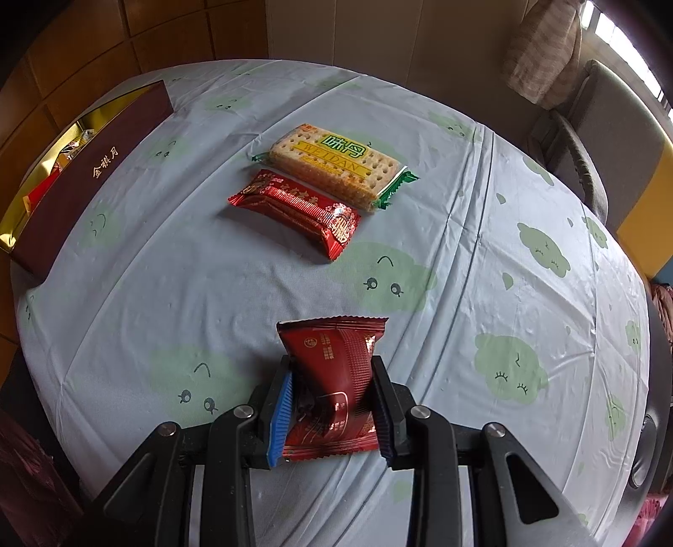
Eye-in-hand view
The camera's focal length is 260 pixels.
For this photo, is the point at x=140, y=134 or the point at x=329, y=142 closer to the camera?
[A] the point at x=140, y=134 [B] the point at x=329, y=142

[B]

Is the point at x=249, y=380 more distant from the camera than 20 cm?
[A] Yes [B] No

[B]

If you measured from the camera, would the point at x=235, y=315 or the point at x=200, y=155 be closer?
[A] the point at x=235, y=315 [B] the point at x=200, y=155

[A]

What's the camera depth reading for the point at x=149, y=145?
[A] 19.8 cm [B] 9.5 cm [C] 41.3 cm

[A]

